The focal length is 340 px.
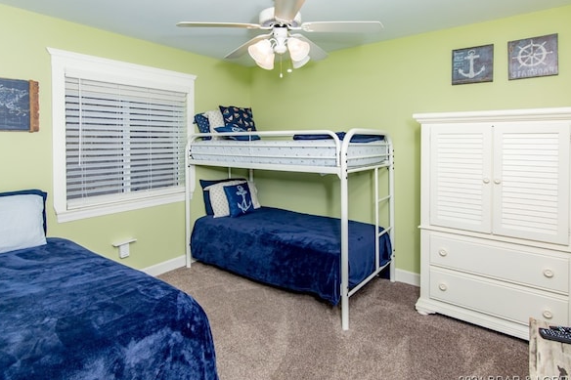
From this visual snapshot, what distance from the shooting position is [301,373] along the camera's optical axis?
1963 millimetres

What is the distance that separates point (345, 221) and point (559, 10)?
2118 mm

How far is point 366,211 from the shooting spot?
135 inches

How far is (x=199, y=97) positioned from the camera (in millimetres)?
3713

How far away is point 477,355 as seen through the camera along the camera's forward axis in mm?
2116

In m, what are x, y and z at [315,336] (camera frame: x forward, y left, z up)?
(2.33, -0.20, -0.99)

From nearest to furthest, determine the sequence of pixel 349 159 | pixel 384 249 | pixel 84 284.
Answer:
pixel 84 284 < pixel 349 159 < pixel 384 249

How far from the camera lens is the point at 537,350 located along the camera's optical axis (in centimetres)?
143

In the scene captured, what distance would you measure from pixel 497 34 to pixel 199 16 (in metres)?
2.28

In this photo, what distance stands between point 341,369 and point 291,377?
30 cm

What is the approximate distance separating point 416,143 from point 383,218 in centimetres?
77

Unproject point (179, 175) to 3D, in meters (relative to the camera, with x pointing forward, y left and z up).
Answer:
(3.62, 1.12, 0.16)

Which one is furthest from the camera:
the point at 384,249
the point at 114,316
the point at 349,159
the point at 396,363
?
the point at 384,249

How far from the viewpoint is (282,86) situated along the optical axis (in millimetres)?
3975

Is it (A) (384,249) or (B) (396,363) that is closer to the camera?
(B) (396,363)

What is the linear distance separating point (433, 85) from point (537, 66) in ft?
2.37

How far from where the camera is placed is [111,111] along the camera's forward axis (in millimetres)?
3030

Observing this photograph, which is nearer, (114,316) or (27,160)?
(114,316)

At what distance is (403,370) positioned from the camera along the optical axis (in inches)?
78.1

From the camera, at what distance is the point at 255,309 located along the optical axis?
2715 mm

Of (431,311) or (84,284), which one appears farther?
(431,311)

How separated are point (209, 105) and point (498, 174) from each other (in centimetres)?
286

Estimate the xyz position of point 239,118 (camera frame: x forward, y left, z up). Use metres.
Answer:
(3.85, 0.52, 0.81)
